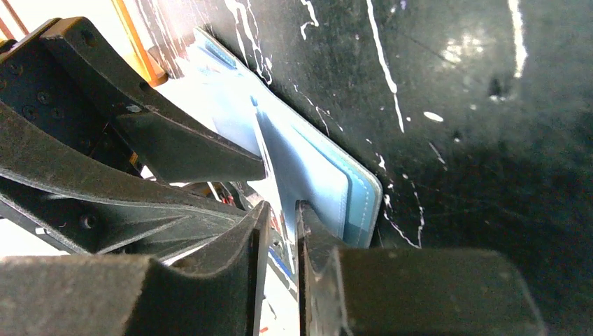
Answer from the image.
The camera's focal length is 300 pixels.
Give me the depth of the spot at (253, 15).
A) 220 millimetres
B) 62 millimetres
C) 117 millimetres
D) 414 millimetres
C

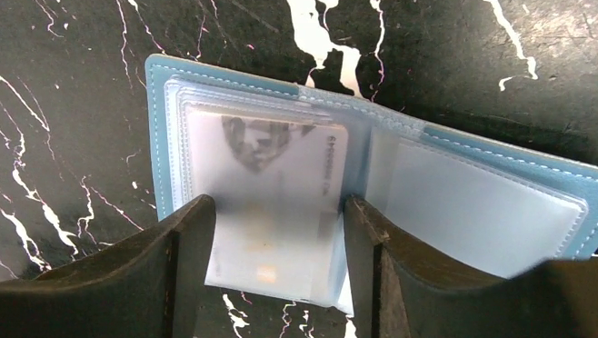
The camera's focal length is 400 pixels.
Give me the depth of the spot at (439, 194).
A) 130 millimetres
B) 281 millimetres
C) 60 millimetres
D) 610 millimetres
A

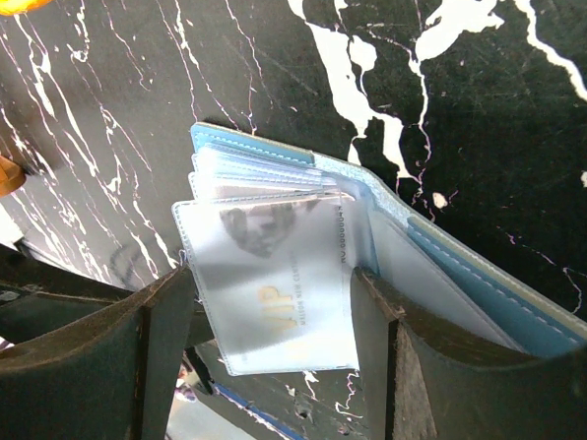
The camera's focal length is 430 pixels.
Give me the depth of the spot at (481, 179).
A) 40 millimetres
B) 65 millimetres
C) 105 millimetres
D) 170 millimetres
C

